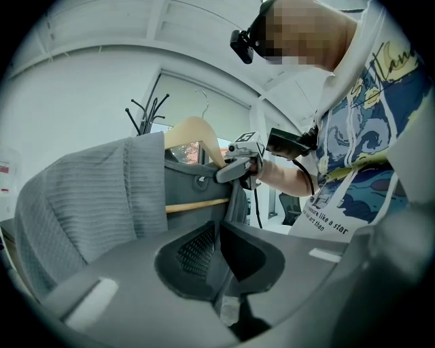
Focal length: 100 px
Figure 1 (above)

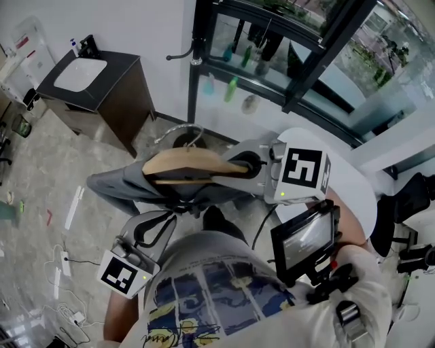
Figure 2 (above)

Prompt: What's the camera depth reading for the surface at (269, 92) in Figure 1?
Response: 1.352 m.

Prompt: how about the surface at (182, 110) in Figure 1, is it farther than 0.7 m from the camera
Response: Yes.

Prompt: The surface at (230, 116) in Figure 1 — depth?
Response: 1.368 m.

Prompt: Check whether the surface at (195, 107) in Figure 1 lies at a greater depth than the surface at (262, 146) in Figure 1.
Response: Yes.

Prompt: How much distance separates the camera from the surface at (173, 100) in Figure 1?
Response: 0.990 m.

